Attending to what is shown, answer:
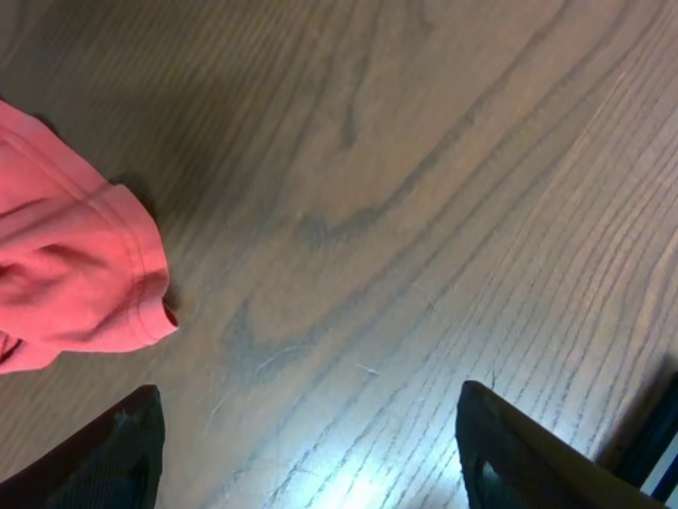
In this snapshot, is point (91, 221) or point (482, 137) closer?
point (91, 221)

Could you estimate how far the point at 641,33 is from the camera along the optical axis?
0.843 feet

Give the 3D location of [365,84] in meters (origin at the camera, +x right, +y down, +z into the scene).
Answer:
(0.014, -0.091, 0.246)

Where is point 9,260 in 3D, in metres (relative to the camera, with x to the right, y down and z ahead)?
(-0.161, 0.003, 0.211)

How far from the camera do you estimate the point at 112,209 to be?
0.231 meters

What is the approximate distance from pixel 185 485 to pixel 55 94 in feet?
0.716

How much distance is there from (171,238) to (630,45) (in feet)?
0.876

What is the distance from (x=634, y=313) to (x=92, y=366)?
0.286 m

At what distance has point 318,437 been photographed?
0.236 m

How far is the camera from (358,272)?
0.241 meters

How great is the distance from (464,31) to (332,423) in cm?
21.9

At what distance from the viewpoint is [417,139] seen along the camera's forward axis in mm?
246

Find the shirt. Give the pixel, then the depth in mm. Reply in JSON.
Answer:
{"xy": [14, 269], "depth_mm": 213}

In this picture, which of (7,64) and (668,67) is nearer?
(7,64)

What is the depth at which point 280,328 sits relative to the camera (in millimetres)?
237

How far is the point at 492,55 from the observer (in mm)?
251

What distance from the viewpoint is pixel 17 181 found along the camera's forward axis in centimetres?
23.0

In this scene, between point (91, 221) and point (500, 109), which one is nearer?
point (91, 221)
